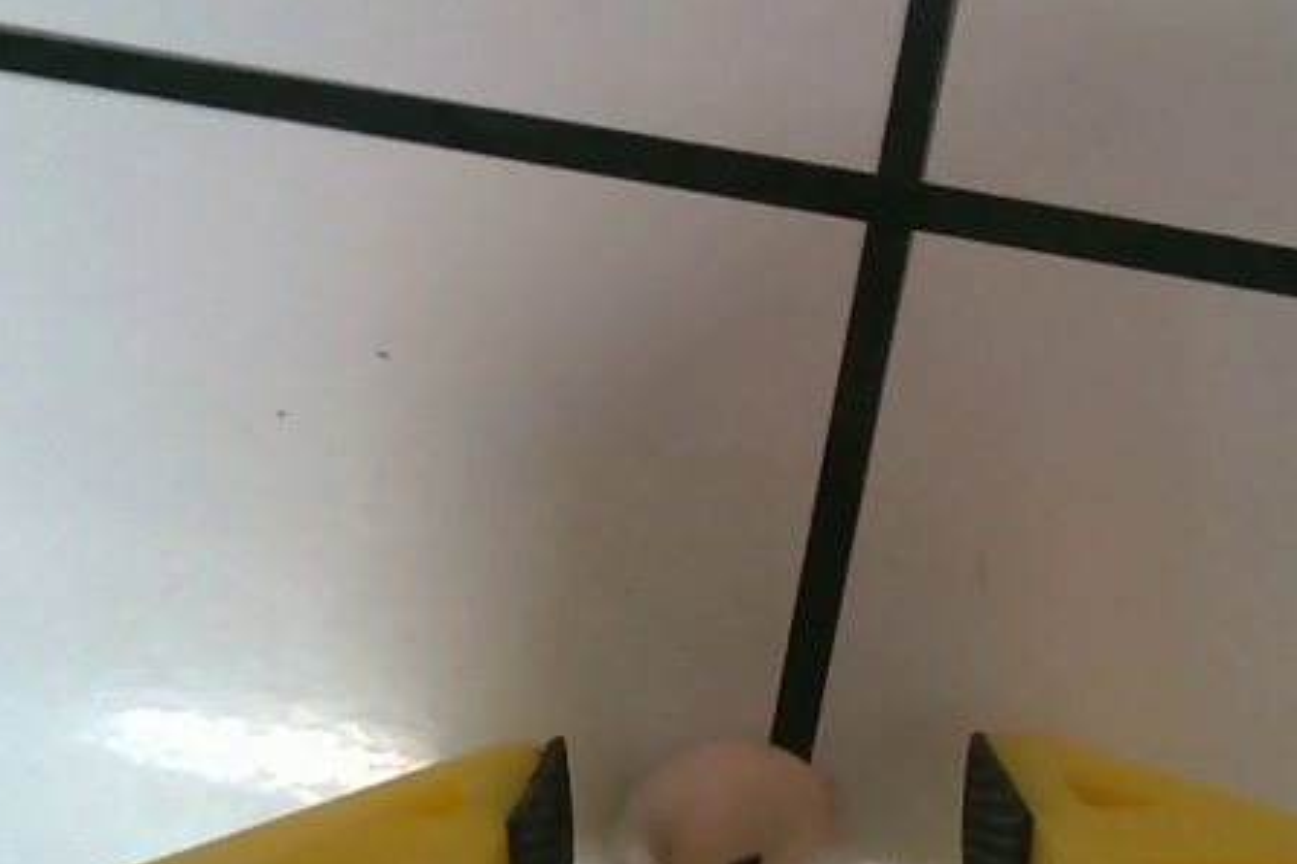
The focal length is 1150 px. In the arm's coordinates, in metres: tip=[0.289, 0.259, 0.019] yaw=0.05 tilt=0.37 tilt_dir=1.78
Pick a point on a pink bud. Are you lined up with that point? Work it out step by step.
Pink bud: pixel (719, 836)
Going straight down, the gripper lands at: (770, 766)
Gap right in the picture ≈ -0.004 m
Gap up in the picture ≈ -0.006 m
Picture right, in the arm's axes = (cos(yaw), sin(yaw)) = (cos(0.05), sin(0.05)) = (0.999, 0.050)
Picture up, in the arm's axes = (-sin(yaw), cos(yaw)) = (-0.050, 0.999)
Move = gap right × picture right + gap up × picture up = -0.004 × (0.999, 0.050) + (-0.006) × (-0.050, 0.999) = (-0.004, -0.006) m
Target = tip + move = (0.289, 0.259) + (-0.004, -0.006) = (0.285, 0.253) m
Length of the move = √((-0.004)² + (-0.006)²) = 0.007 m
Lined up (within 0.02 m)? 0.007 < 0.02, so yes
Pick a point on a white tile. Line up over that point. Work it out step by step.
White tile: pixel (394, 391)
Going straight down, the gripper lands at: (770, 766)
Gap right in the picture ≈ -0.031 m
Gap up in the picture ≈ 0.033 m
Picture right, in the arm's axes = (cos(yaw), sin(yaw)) = (cos(0.05), sin(0.05)) = (0.999, 0.050)
Picture up, in the arm's axes = (-sin(yaw), cos(yaw)) = (-0.050, 0.999)
Move = gap right × picture right + gap up × picture up = -0.031 × (0.999, 0.050) + 0.033 × (-0.050, 0.999) = (-0.033, 0.031) m
Target = tip + move = (0.289, 0.259) + (-0.033, 0.031) = (0.256, 0.290) m
Length of the move = √((-0.033)² + 0.031²) = 0.045 m
Lined up already (within 0.02 m)? 0.045 ≥ 0.02, so no
